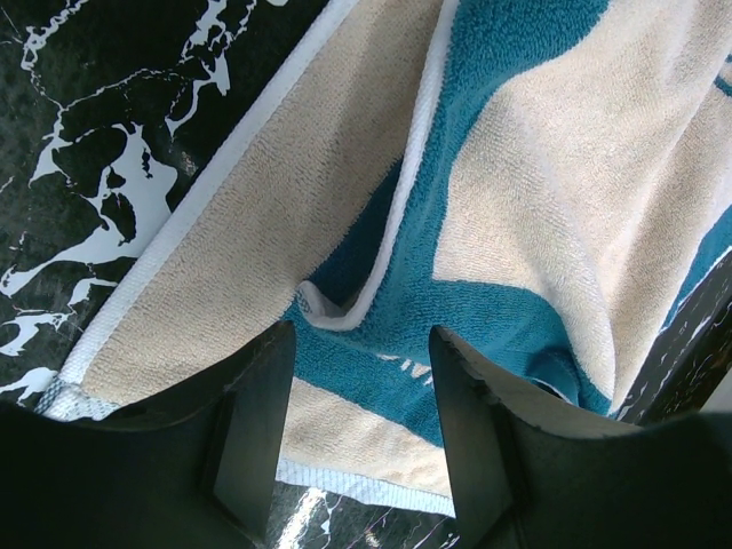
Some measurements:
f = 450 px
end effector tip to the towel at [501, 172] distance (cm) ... 8.8
